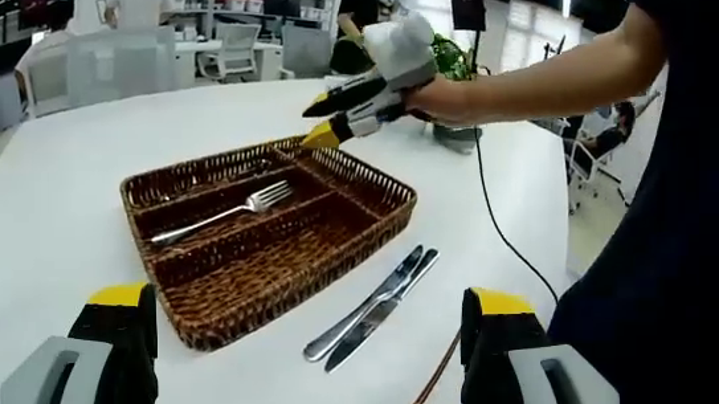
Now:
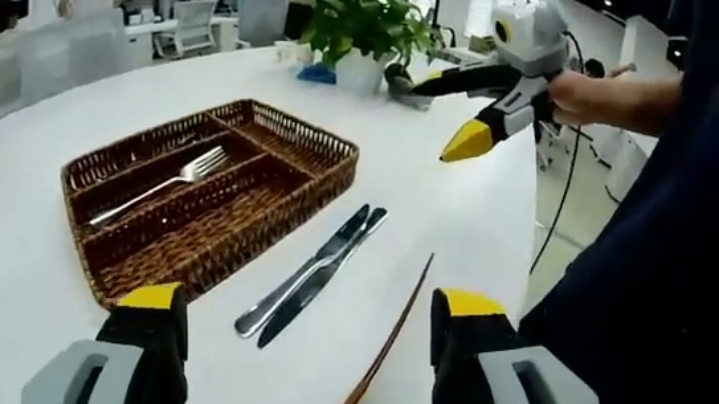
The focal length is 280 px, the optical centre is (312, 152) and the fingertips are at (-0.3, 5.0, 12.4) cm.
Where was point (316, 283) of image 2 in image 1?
[378, 315]
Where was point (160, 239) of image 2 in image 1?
[228, 265]
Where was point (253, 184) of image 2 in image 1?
[317, 219]
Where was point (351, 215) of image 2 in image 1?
[407, 254]
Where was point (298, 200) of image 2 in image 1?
[365, 239]
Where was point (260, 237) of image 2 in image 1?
[329, 271]
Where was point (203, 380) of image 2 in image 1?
[268, 398]
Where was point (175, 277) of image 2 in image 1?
[256, 305]
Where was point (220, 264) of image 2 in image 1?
[293, 294]
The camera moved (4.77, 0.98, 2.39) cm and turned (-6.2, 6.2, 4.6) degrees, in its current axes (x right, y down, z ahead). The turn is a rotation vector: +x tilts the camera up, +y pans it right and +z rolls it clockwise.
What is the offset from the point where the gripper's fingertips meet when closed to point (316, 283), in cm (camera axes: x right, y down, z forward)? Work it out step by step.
Match in image 1: (378, 315)
Lens distortion: too large to triangulate
Depth by eye ≈ 24.6 cm
Right of the camera ≈ 0.4 cm
Down from the camera ≈ 12.4 cm
Offset = (right, down, depth) - fingertips = (0.4, 12.4, 24.6) - (-0.3, 5.0, 12.4) = (0.7, 7.4, 12.2) cm
Between the fingers? no
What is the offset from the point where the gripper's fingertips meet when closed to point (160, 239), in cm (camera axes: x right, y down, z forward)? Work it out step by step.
Match in image 1: (228, 265)
Lens distortion: too large to triangulate
Depth by eye ≈ 25.5 cm
Right of the camera ≈ -16.0 cm
Down from the camera ≈ 9.1 cm
Offset = (right, down, depth) - fingertips = (-16.0, 9.1, 25.5) - (-0.3, 5.0, 12.4) = (-15.7, 4.1, 13.1) cm
Between the fingers? no
